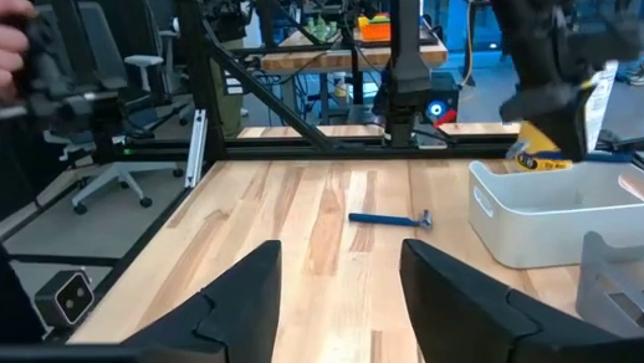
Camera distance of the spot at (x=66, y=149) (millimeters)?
2172 mm
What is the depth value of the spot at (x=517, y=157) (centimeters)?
66.1 cm
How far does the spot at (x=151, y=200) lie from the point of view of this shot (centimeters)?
234.2 cm
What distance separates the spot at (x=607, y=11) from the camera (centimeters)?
38.1 cm
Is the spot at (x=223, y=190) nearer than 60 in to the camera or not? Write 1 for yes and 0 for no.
1
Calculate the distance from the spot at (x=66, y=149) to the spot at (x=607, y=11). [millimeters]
2442 mm
